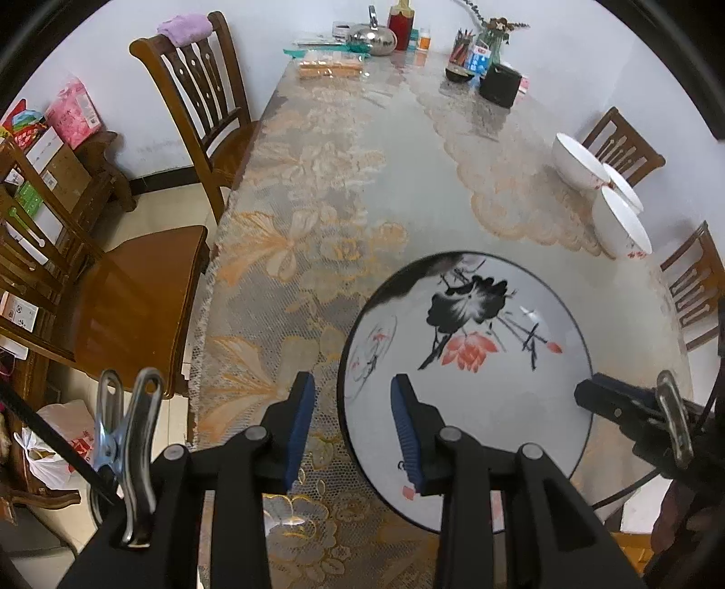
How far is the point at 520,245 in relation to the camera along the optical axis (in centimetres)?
25.5

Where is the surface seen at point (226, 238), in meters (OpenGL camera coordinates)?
(-0.113, 0.064, -0.226)

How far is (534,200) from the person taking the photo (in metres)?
0.297

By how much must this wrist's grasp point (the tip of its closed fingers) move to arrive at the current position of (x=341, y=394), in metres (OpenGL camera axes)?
(-0.005, -0.007, -0.001)

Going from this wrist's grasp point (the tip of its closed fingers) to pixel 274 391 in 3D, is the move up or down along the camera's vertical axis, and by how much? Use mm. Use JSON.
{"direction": "down", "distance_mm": 21}

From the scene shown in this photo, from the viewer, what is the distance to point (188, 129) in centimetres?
56.3

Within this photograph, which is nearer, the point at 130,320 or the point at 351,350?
the point at 351,350

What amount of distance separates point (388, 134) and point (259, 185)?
0.630 ft

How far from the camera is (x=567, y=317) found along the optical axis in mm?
147

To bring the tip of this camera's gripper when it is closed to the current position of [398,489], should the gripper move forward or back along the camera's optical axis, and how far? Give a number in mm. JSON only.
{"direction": "back", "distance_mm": 22}

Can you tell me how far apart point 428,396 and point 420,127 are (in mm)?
380

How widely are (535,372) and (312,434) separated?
0.152 m

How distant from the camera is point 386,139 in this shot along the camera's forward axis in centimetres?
31.2

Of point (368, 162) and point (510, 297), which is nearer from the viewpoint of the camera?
point (510, 297)

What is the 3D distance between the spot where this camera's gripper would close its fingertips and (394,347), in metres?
0.044

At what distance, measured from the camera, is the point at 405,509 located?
10.1 cm

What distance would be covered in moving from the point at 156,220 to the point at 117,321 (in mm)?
951

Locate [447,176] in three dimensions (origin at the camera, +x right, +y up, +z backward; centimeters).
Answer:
(11.4, 15.8, -29.0)

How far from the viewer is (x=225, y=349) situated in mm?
185

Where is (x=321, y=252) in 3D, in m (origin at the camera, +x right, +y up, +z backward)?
(-0.025, 0.047, -0.225)

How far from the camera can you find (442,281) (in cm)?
17.0

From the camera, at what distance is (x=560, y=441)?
0.124 m

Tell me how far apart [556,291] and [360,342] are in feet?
0.755

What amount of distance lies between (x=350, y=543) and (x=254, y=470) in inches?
5.27

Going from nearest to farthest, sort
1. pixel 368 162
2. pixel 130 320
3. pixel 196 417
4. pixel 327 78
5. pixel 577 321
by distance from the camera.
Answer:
pixel 196 417, pixel 577 321, pixel 368 162, pixel 327 78, pixel 130 320

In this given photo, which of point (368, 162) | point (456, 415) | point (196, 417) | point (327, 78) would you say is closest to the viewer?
point (456, 415)

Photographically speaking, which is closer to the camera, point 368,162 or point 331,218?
point 331,218
